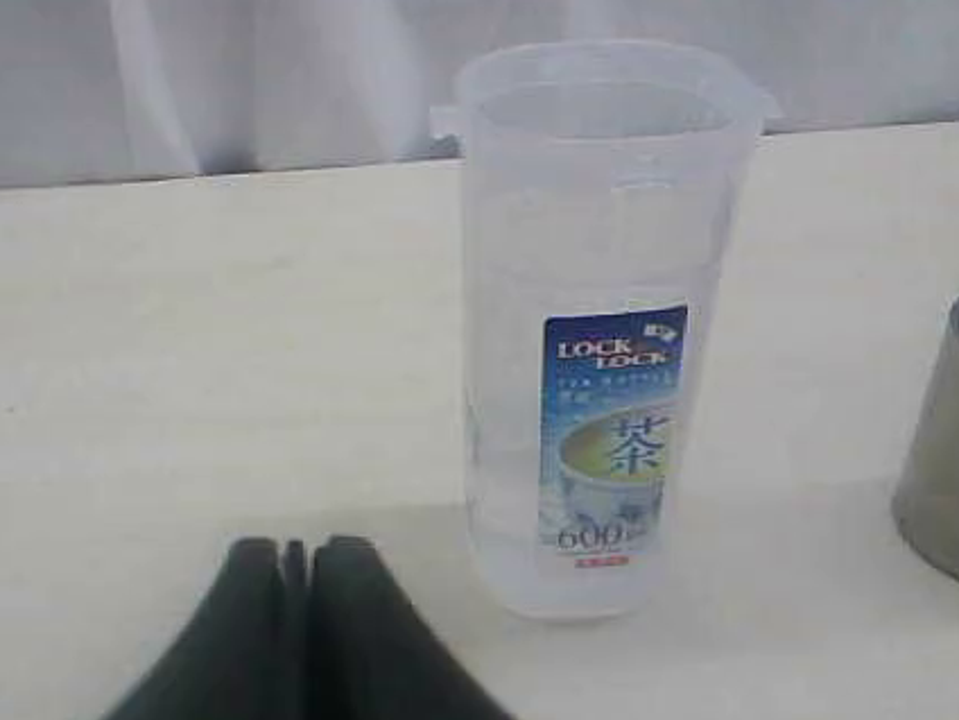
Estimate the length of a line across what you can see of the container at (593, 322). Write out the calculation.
Real size ≈ 17.9 cm
Edge pixels: (615, 41), (615, 614)
Size in the image = 614 - 41 = 573 px
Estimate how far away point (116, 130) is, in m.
0.652
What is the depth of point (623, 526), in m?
0.339
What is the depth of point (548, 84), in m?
0.330
